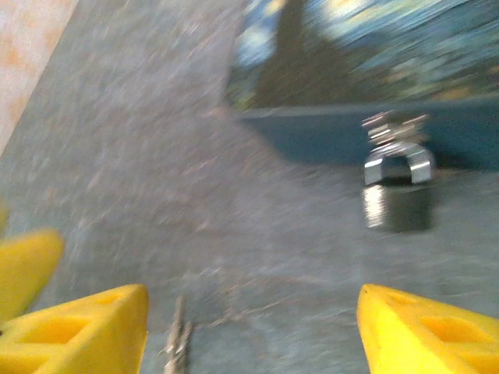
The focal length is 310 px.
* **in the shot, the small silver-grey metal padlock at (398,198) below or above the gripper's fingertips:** Above.
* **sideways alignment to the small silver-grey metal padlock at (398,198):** Right by 7.3 centimetres.
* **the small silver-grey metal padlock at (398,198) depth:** 15.3 centimetres.
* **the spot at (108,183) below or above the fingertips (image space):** Above.
